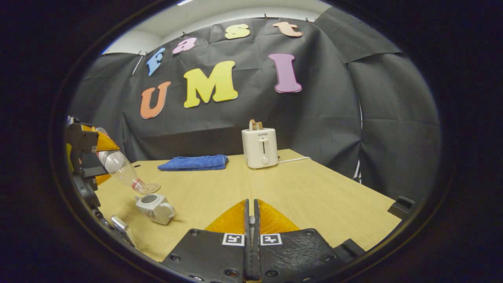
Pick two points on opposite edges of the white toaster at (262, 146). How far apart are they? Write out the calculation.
True span: about 13.2 cm
Edges: (243, 148), (276, 145)
Span in the image = sqrt((276 - 243)^2 + (148 - 145)^2) = 33 px
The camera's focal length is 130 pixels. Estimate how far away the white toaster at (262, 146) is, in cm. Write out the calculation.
Depth = focal length * true span / span in the image = 130 * 13.2 / 33 = 52.0 cm
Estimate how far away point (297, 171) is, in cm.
43.8
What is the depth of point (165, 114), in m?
0.75
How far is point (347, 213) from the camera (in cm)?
16.8
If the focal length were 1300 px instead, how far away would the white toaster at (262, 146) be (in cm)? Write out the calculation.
Depth = focal length * true span / span in the image = 1300 * 13.2 / 33 = 520.0 cm
